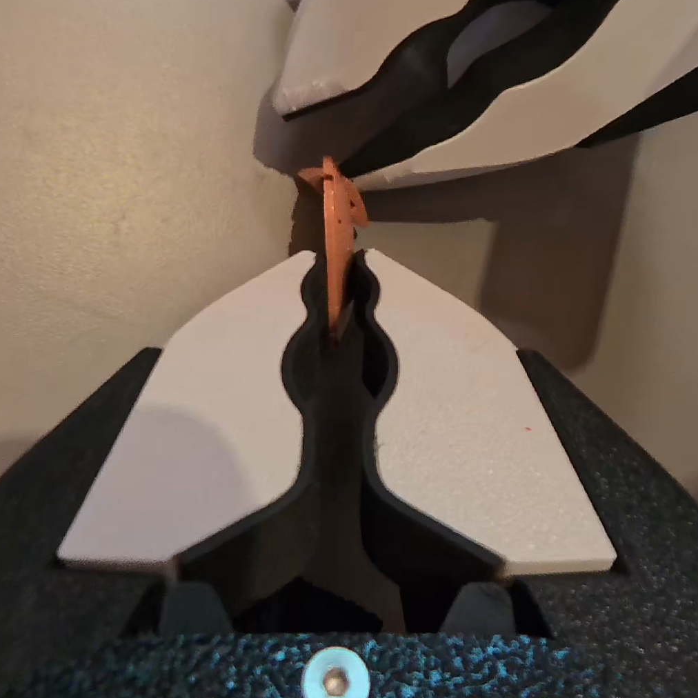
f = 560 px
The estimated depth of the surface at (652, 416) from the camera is 194 millimetres.
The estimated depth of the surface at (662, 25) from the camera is 108 millimetres.
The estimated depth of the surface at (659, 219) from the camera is 195 millimetres.
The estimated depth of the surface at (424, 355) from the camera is 93 millimetres.
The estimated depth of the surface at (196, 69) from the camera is 131 millimetres.
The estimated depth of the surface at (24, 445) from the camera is 120 millimetres.
